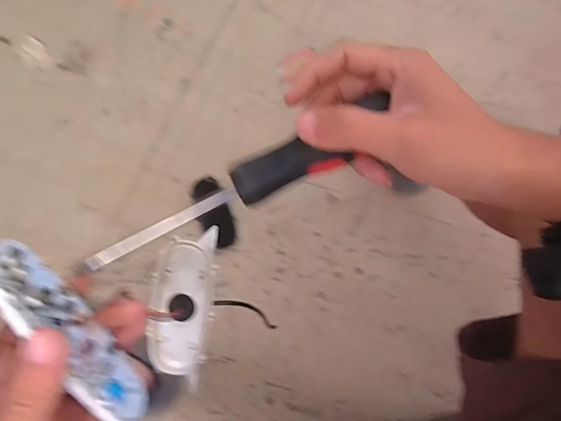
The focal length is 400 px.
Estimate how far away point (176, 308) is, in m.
0.352
